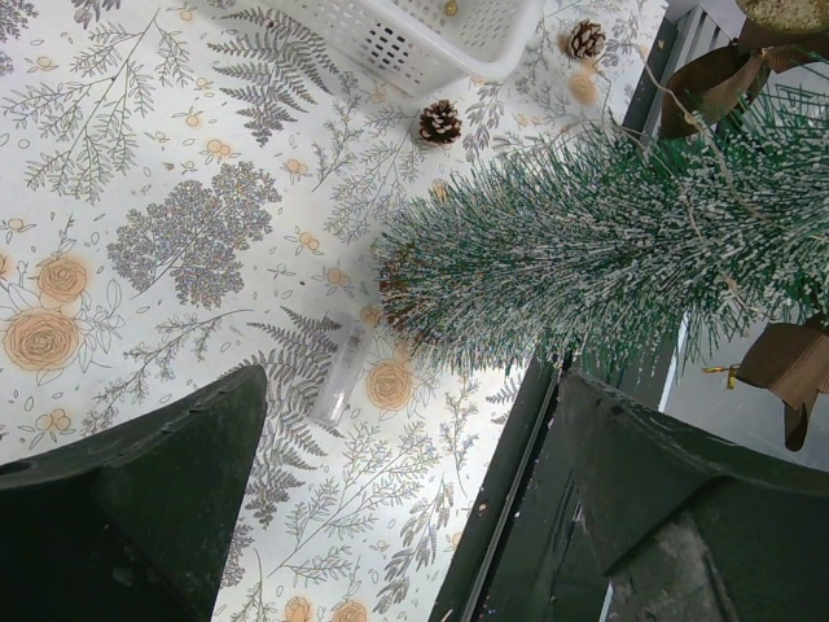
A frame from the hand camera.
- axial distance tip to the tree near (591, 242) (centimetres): 7.2
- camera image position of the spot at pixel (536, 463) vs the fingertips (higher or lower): lower
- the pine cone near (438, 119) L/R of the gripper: right
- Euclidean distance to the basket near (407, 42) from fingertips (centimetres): 32.1
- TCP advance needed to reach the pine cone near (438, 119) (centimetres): 32.9
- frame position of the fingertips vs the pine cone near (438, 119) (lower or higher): lower
